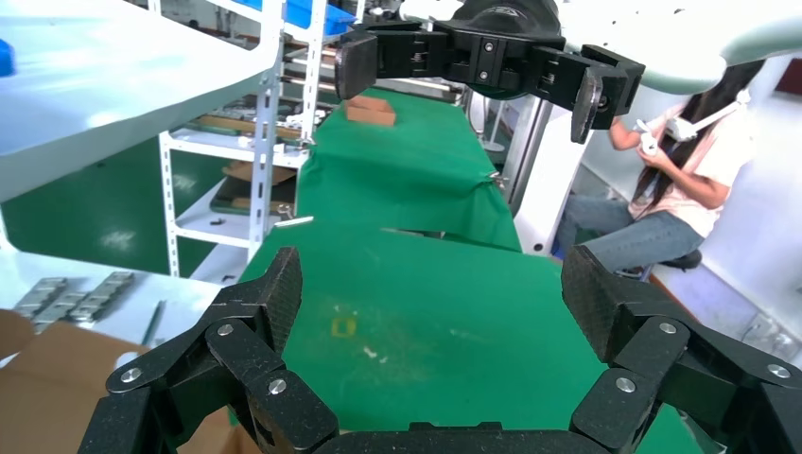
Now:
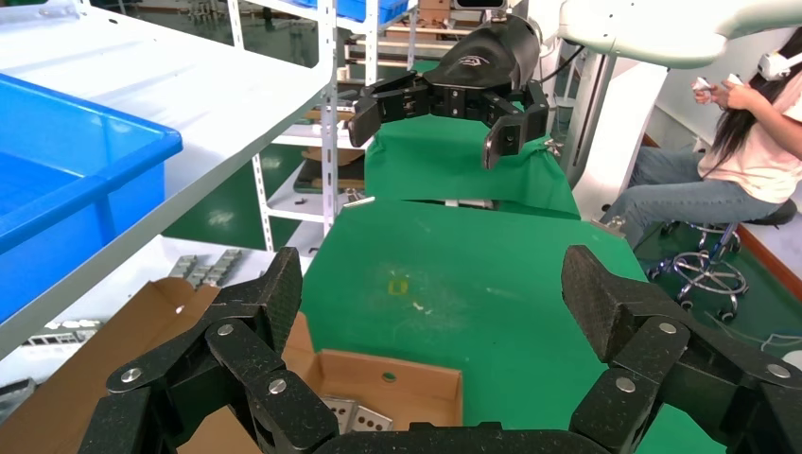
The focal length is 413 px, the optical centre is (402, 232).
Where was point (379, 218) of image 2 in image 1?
[319, 241]
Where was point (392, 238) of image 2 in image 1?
[335, 266]
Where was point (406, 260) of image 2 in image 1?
[353, 293]
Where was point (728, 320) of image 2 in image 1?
hidden
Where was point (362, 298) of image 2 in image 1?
[298, 341]
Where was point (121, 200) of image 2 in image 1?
out of view
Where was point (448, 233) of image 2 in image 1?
[401, 262]
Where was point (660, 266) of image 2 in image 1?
hidden
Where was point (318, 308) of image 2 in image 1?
hidden
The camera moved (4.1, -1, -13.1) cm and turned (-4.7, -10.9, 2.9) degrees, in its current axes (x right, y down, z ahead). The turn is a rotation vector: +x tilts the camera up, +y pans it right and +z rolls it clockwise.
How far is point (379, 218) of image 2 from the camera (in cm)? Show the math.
Match in image 1: (319, 241)
Lens distortion: small
With the camera's turn undone = (319, 241) rotated by (4.7, 10.9, -2.9) degrees = (398, 209)
Parallax in x = 398 - 379 = 19 px
Pixels from centre = 398 - 402 = -4 px
Depth = (focal length * move right - pixels from centre * move ahead) / parallax = (413 * 4.1 - (-4) * (-13.1)) / 19 = (1693.3 - 52.4) / 19 = 1640.9 / 19 = 86.4 cm
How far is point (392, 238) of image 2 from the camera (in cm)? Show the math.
Match in image 1: (335, 266)
Lens distortion: small
With the camera's turn undone = (335, 266) rotated by (4.7, 10.9, -2.9) degrees = (415, 233)
Parallax in x = 415 - 392 = 23 px
Pixels from centre = 415 - 402 = 13 px
Depth = (focal length * move right - pixels from centre * move ahead) / parallax = (413 * 4.1 - 13 * (-13.1)) / 23 = (1693.3 - (-170.3)) / 23 = 1863.6 / 23 = 81.0 cm
